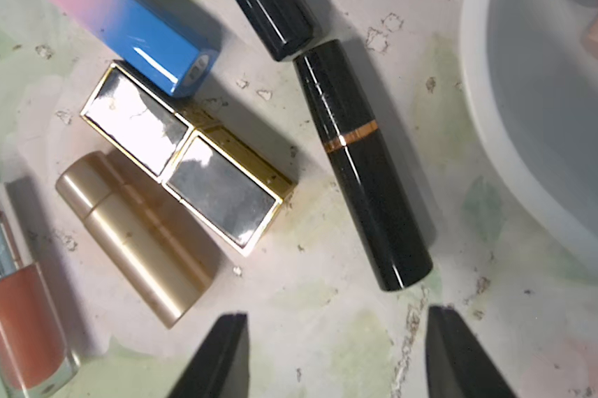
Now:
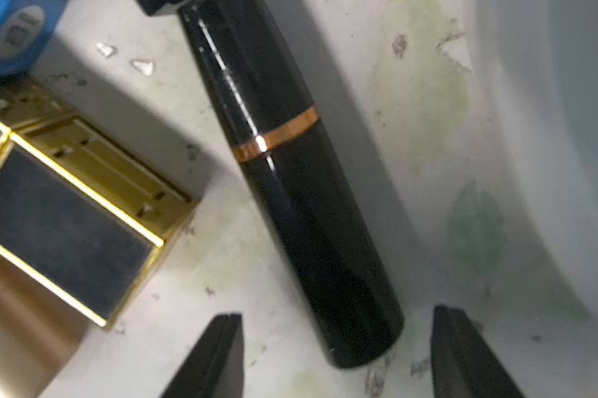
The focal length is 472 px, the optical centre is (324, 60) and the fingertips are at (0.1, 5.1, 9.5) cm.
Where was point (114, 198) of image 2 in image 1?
[252, 173]
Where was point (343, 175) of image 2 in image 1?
[393, 166]
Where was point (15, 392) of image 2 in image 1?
[178, 301]
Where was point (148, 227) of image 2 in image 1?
[273, 191]
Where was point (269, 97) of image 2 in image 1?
[347, 113]
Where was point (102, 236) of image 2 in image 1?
[246, 195]
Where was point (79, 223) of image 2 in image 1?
[232, 187]
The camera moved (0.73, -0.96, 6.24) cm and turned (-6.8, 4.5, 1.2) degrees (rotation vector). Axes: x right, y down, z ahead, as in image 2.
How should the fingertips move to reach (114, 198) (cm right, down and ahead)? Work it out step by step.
In image 1: (252, 173)
Lens distortion: small
With the camera's turn undone = (252, 173) rotated by (6.8, -4.5, -1.2) degrees = (217, 118)
Parallax in x = 217 - 114 = 103 px
Pixels from centre = 217 - 324 = -107 px
Depth = (focal length * move right - pixels from centre * move ahead) / parallax = (472 * 0.73 - (-107) * 6.24) / 103 = (344.56 - (-667.68)) / 103 = 1012.24 / 103 = 9.8 cm
Right of the camera: about -4.4 cm
Down from the camera: about 2.7 cm
Offset = (right, down, depth) - fingertips = (-4.4, 2.7, 9.8) - (0.1, 5.1, 9.5) = (-4.5, -2.4, 0.3) cm
Is that point where the fingertips would close? no
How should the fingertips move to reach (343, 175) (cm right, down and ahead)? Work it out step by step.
In image 1: (393, 166)
Lens distortion: small
With the camera's turn undone = (393, 166) rotated by (6.8, -4.5, -1.2) degrees = (356, 107)
Parallax in y = 107 - 175 = -68 px
Pixels from centre = 107 - 60 = 47 px
Depth = (focal length * move down - pixels from centre * move ahead) / parallax = (472 * (-0.96) - 47 * 6.24) / (-68) = (-453.12 - 293.28) / (-68) = -746.4 / (-68) = 11.0 cm
Right of the camera: about 0.4 cm
Down from the camera: about 2.5 cm
Offset = (right, down, depth) - fingertips = (0.4, 2.5, 11.0) - (0.1, 5.1, 9.5) = (0.3, -2.6, 1.5) cm
Is that point where the fingertips would close? no
